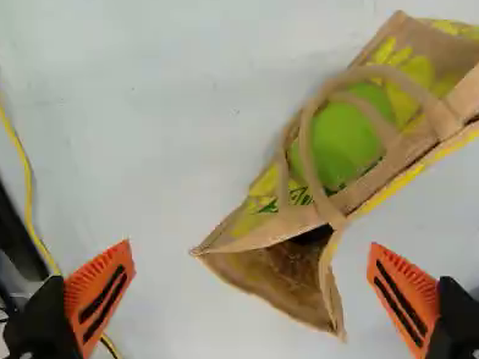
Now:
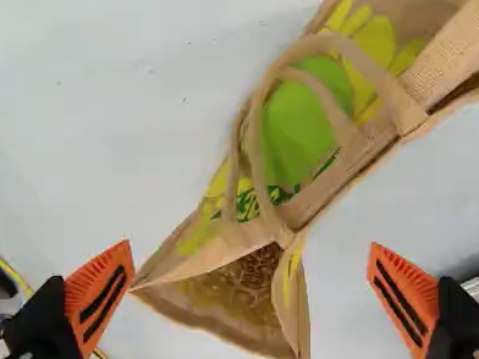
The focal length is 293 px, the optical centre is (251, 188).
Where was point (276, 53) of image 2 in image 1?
[324, 80]
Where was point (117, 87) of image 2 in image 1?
[182, 96]
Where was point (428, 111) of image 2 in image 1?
[464, 123]
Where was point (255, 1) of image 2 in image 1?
[312, 37]
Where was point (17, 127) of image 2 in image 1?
[87, 123]
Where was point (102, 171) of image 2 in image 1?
[153, 168]
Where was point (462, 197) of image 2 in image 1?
out of view
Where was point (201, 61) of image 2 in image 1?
[258, 81]
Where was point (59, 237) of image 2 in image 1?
[100, 226]
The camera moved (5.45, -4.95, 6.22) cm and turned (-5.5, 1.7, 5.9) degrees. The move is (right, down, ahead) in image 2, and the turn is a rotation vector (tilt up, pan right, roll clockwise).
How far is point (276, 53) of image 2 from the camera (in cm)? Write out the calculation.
In image 1: (324, 80)
Lens distortion: small
Corrected for the turn = (324, 80) rotated by (5.5, -1.7, -5.9) degrees = (304, 41)
Parallax in x = 304 − 276 = 28 px
Pixels from centre = 304 − 251 = 53 px
Depth = (focal length × move right − pixels from centre × move ahead) / parallax = (293 × 5.45 − 53 × 6.22) / 28 = (1596.85 − 329.66) / 28 = 1267.19 / 28 = 45.3 cm
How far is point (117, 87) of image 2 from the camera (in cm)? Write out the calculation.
In image 1: (182, 96)
Lens distortion: small
Corrected for the turn = (182, 96) rotated by (5.5, -1.7, -5.9) degrees = (159, 72)
Parallax in x = 159 − 117 = 42 px
Pixels from centre = 159 − 251 = -92 px
Depth = (focal length × move right − pixels from centre × move ahead) / parallax = (293 × 5.45 − (-92) × 6.22) / 42 = (1596.85 − (-572.24)) / 42 = 2169.09 / 42 = 51.6 cm
